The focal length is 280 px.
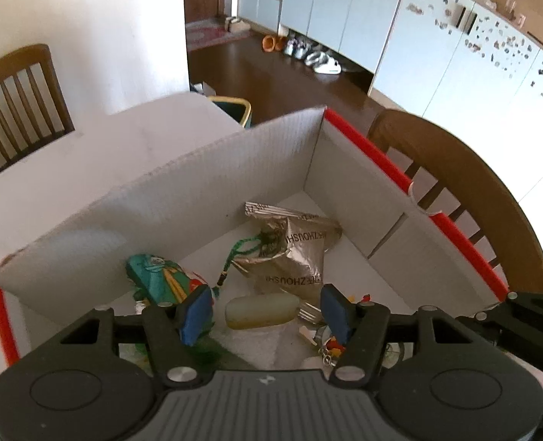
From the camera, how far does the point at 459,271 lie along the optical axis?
17.5cm

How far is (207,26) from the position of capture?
88.67 inches

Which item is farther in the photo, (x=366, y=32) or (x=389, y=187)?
(x=366, y=32)

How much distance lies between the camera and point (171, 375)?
58mm

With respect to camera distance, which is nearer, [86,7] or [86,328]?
[86,328]

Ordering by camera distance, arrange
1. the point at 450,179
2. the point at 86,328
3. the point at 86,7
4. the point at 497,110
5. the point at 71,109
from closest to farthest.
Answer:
the point at 86,328
the point at 450,179
the point at 86,7
the point at 71,109
the point at 497,110

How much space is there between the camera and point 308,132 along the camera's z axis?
229mm

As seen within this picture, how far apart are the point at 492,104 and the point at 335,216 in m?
1.55

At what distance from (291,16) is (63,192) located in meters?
2.32

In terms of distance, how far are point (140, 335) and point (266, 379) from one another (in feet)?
0.18

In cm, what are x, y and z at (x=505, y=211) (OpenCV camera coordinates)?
(35.0, -1.3, 32.0)

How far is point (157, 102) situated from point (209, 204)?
0.25 meters

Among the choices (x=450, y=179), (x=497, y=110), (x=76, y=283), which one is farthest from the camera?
(x=497, y=110)

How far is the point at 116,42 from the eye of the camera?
777 millimetres

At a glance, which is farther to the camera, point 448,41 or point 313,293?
point 448,41

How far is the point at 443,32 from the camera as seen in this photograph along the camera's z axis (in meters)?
1.10

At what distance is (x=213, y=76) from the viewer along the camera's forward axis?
5.819 ft

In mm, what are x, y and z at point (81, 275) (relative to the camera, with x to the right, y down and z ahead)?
(-136, 39, 169)

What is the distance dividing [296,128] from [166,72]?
3.578ft

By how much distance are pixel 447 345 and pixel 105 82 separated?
1204mm

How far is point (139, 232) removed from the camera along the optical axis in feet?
0.61

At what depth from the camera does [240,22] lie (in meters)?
2.19

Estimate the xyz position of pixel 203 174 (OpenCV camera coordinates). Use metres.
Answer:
(-0.047, -0.032, 0.191)
